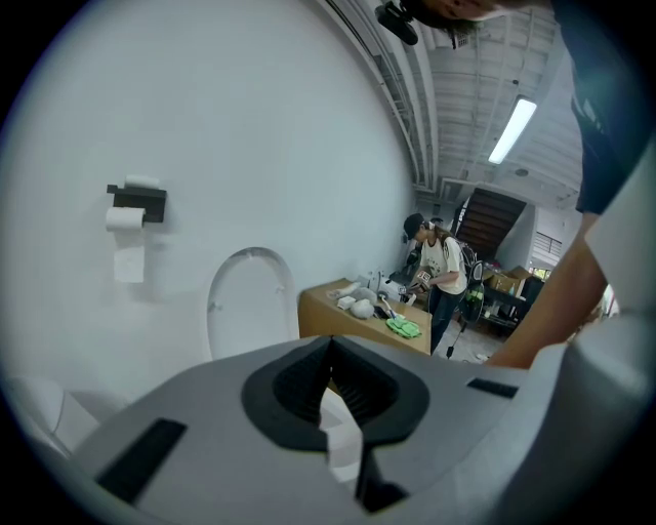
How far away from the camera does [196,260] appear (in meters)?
0.454

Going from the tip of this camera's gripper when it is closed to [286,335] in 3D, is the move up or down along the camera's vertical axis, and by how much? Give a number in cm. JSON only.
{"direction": "down", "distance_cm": 27.6}

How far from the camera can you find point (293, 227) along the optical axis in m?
0.782

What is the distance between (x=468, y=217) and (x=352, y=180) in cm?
378.2

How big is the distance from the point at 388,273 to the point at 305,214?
258.5 cm

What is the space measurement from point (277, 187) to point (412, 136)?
208.9 cm

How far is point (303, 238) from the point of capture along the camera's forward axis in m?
0.864

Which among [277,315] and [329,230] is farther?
[329,230]

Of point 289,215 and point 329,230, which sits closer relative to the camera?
point 289,215

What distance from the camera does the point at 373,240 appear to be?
5.735 feet

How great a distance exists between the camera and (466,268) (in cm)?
103.3

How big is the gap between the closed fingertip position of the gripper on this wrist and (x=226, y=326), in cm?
45.5

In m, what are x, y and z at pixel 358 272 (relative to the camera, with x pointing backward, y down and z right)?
(-1.642, 0.118, 0.329)

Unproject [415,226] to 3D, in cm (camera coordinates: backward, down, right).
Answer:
(-115.1, -28.8, 71.9)

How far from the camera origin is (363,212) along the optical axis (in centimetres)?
136.7

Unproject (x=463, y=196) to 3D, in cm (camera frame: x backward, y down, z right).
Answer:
(-267.0, -146.4, 306.5)

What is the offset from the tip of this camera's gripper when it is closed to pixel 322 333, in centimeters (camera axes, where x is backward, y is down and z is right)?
(-76.6, 38.1, -3.9)

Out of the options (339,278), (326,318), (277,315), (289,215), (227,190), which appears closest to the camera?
(227,190)

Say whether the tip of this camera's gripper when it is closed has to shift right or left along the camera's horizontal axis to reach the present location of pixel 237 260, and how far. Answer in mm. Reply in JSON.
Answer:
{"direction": "left", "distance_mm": 279}

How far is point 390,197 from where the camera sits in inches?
72.13

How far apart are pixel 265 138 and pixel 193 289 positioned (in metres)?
0.652

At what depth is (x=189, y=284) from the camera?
448 mm

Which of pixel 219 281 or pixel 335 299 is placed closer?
pixel 219 281

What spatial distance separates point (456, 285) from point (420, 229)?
545mm

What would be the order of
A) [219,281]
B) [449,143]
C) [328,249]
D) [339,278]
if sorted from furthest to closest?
[449,143] > [339,278] > [328,249] > [219,281]

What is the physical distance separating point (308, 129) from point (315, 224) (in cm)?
51.6

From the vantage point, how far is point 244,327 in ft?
1.508
